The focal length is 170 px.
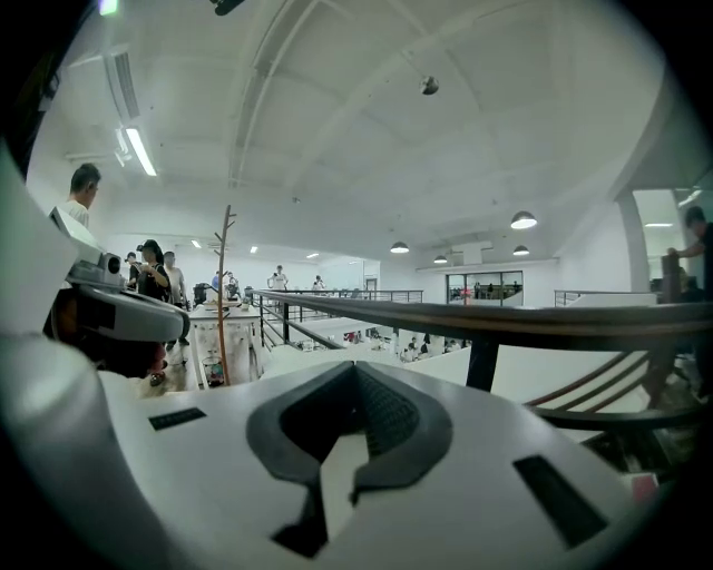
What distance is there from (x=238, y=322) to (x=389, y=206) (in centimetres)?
463.1

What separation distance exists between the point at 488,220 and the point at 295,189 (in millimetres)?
5863

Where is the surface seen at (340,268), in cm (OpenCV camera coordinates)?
(-62.4, -42.3, 577.4)

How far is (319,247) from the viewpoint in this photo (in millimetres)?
4818

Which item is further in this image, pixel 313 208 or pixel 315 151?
pixel 313 208

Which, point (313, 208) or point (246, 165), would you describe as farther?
point (313, 208)

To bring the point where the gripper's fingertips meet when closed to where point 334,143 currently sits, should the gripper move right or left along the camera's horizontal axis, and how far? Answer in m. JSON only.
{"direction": "left", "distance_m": 0.414}

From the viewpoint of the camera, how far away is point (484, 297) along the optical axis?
5.492m

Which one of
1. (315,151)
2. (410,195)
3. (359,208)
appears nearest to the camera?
(315,151)

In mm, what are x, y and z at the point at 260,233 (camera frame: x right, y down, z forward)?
(-2548, -1243, 3912)

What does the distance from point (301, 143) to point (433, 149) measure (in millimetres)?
2437

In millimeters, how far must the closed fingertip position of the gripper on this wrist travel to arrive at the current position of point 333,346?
740

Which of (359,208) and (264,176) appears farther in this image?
(359,208)

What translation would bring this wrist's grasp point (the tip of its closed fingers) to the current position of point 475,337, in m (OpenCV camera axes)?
(0.269, 0.075, 0.215)

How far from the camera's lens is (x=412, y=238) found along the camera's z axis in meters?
6.155

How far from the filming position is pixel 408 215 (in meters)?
5.068

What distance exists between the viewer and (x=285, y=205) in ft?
12.984

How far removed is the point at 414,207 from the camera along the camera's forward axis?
458.4cm

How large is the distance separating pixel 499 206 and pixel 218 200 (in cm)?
733.6

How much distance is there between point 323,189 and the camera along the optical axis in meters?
3.924

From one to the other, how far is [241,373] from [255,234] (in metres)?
3.382

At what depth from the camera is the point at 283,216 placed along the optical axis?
4.049 metres

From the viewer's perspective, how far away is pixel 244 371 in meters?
1.857

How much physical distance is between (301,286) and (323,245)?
1.609 metres

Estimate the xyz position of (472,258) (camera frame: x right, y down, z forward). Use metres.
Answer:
(4.033, -0.782, 5.222)

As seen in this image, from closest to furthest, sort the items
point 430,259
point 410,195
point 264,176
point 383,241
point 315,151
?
point 315,151 < point 264,176 < point 410,195 < point 383,241 < point 430,259

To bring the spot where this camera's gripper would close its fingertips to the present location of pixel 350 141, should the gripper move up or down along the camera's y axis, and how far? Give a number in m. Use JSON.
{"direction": "up", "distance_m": 2.535}
